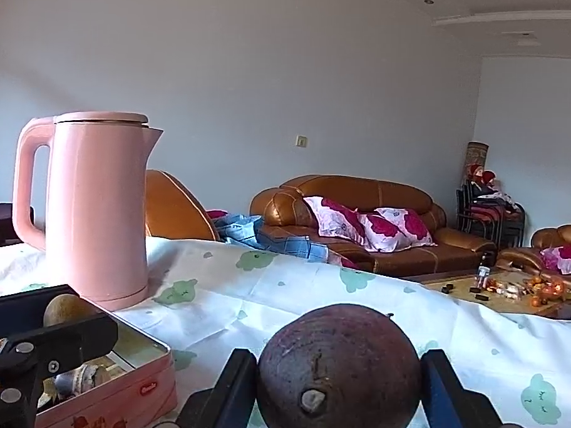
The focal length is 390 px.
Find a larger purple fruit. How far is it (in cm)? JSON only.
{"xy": [339, 376], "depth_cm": 9.6}
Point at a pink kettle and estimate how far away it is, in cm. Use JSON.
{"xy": [92, 241], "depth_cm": 37.0}
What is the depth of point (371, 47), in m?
3.189
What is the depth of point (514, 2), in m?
2.811
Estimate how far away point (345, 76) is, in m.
3.102
